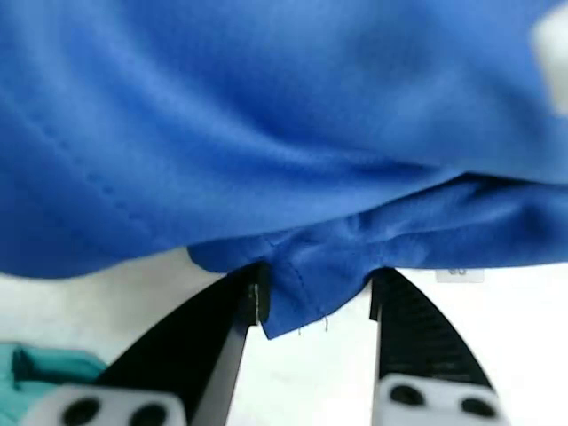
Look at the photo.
1. Please tell me the depth of the spot at pixel column 210, row 366 as seen from the camera. (Unit: m) Format: JSON
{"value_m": 0.085}
2. Between the spot at pixel column 122, row 368 and the spot at pixel column 62, row 345, how far is it (m)? Format: JSON
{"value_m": 0.057}
3. Checking: how far is the spot at pixel column 97, row 407 from the spot at pixel column 210, row 366 (m)? Format: JSON
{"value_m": 0.023}
4. Need the camera-distance difference: the spot at pixel column 35, row 305 minus the spot at pixel column 122, row 368. (Unit: m) Format: JSON
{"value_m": 0.037}
